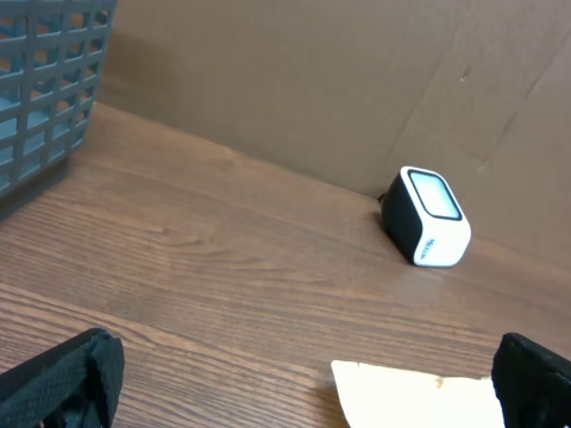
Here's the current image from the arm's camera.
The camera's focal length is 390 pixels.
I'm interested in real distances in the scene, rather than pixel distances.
How far is the spot at pixel column 35, row 222 away from the spot at pixel column 455, row 307? Reply in plain English.
=> Straight-line distance, the spot at pixel column 35, row 222 to the spot at pixel column 455, row 307: 44.6 cm.
How far is the spot at pixel column 129, row 328 from me, looking through this camera? Use a full sentence.
=> Relative to the camera, the spot at pixel column 129, row 328 sits at a depth of 28.6 cm.
Could you tell me how far apart the spot at pixel column 438, row 157 and the spot at pixel column 135, row 284 really are? Use a full sentence.
=> The spot at pixel column 135, row 284 lies at a distance from the spot at pixel column 438, row 157 of about 48.7 cm.
Does the gap between the lens and the spot at pixel column 176, row 111 exceed 30 cm? True or false?
=> true
Report the point-to-point distance between the spot at pixel column 129, row 328 and the spot at pixel column 99, row 50. Use a full sentence.
=> The estimated distance from the spot at pixel column 99, row 50 to the spot at pixel column 129, row 328 is 25.1 cm.
If I'm looking through this camera, how far away is the spot at pixel column 135, row 284? Use a full sentence.
=> The depth at the spot at pixel column 135, row 284 is 32.3 cm.
